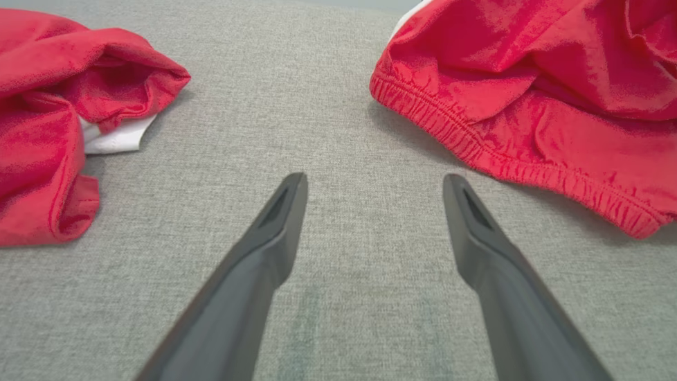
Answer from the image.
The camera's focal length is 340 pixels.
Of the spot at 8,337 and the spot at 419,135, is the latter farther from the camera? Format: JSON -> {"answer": true}
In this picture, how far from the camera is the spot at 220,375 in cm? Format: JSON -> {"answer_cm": 6.2}
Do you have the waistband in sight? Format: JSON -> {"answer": true}
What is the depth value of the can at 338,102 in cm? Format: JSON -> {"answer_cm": null}
